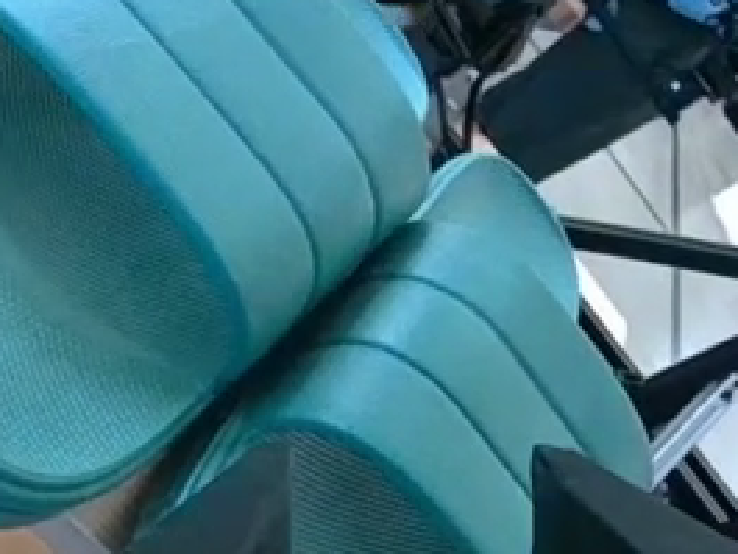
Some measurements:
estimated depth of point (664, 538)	0.077 m
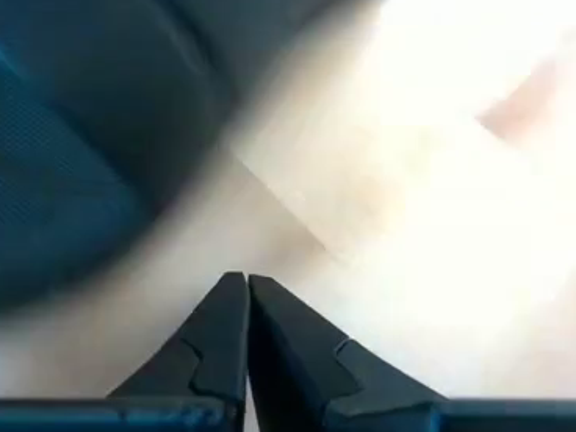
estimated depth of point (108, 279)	0.110 m
